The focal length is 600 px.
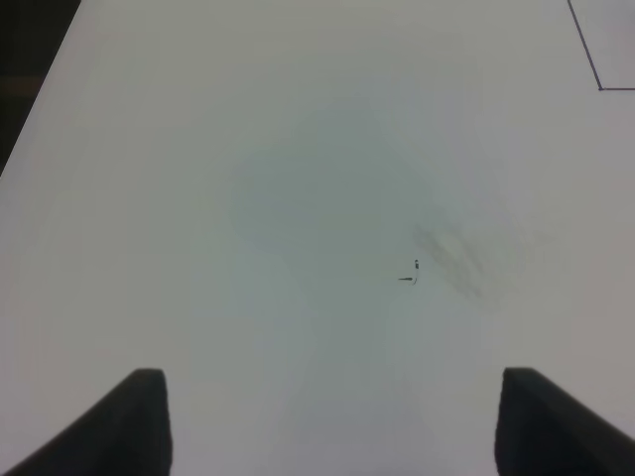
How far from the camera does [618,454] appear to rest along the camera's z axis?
87 mm

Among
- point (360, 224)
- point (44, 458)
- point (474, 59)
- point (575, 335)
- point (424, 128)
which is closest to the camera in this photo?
point (44, 458)

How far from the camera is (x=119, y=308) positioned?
0.386 m

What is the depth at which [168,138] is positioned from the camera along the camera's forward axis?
0.476 meters

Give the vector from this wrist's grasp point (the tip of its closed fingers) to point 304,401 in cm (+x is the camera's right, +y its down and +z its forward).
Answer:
(-1.4, 6.3, 22.8)

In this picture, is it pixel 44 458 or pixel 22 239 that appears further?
pixel 22 239

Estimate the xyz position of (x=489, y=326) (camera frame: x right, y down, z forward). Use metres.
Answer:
(0.105, 0.054, 0.381)

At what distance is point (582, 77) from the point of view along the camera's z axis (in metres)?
0.520

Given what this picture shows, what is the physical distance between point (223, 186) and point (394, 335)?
170mm

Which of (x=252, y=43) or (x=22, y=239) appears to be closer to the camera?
(x=22, y=239)

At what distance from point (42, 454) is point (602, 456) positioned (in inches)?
3.17

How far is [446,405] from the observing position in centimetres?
35.2

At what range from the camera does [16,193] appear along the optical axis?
0.441 metres

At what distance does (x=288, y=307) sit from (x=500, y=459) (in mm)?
272

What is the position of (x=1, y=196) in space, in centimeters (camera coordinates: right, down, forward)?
(-23.3, -3.3, 44.0)

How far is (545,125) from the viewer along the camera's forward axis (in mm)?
486

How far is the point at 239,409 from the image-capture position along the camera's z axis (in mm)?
349

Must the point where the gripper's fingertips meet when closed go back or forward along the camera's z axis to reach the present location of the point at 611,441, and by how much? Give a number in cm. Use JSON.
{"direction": "back", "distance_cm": 3.2}

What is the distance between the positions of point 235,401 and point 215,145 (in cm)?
20.9

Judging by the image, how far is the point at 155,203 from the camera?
1.432 feet

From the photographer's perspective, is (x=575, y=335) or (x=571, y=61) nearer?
(x=575, y=335)

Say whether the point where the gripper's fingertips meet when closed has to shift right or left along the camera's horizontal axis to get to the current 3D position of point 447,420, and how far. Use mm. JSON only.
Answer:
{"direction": "right", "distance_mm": 68}

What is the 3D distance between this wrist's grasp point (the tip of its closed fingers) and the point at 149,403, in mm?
38

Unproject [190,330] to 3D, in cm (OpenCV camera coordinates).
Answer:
(-8.3, 5.6, 37.8)

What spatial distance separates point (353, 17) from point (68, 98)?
0.267 m

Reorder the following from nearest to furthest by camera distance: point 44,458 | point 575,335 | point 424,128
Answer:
point 44,458, point 575,335, point 424,128

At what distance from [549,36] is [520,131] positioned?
134 mm
